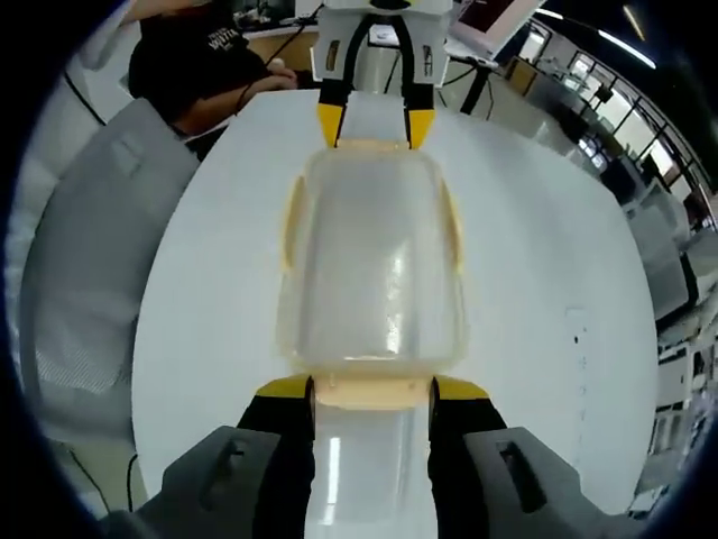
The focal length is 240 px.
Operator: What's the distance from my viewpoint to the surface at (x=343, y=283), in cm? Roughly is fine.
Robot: 19 cm.
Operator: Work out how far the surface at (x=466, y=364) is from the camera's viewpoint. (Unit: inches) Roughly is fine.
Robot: 8 in.
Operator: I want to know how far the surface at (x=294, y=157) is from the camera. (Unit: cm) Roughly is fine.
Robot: 29 cm.
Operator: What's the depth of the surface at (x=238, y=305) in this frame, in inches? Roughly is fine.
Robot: 8 in.
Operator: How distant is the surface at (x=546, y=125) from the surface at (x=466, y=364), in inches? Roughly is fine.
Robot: 169 in.
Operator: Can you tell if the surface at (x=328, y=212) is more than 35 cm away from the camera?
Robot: Nope.
